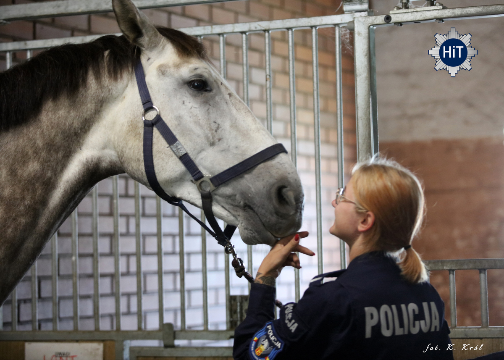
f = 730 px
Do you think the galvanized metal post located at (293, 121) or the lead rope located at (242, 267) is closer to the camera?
the lead rope

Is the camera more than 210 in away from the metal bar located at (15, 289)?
No

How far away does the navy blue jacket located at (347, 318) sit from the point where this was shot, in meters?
1.611 m.

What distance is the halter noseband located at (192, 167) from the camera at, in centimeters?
190.1 cm.

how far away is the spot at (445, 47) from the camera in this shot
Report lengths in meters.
Around 2.463 m.

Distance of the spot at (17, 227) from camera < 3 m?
Yes

